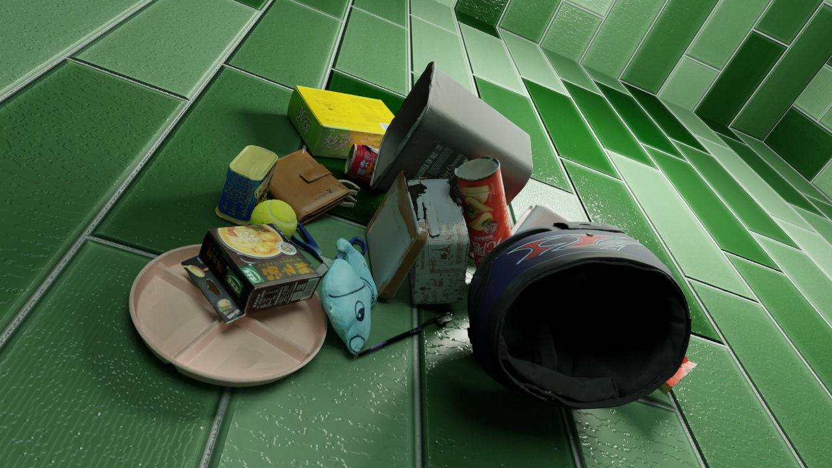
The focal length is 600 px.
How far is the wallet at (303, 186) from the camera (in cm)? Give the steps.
Opposite edges: (279, 158), (335, 206)
True size ≈ 12.1 cm
Size in pixels = √((335 − 279)² + (206 − 158)²) = 74 px
Distance = focal length × true size / size in pixels = 600 × 12.1 / 74 = 98.1 cm
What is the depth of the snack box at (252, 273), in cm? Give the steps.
Opposite edges: (209, 229), (281, 305)
True size ≈ 13.0 cm
Size in pixels = √((281 − 209)² + (305 − 229)²) = 105 px
Distance = focal length × true size / size in pixels = 600 × 13.0 / 105 = 74.3 cm
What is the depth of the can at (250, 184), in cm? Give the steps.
Opposite edges: (258, 146), (233, 223)
True size ≈ 12.1 cm
Size in pixels = √((258 − 233)² + (223 − 146)²) = 81 px
Distance = focal length × true size / size in pixels = 600 × 12.1 / 81 = 89.6 cm
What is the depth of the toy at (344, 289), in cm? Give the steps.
Opposite edges: (339, 238), (357, 354)
True size ≈ 15.4 cm
Size in pixels = √((357 − 339)² + (354 − 238)²) = 117 px
Distance = focal length × true size / size in pixels = 600 × 15.4 / 117 = 79.0 cm
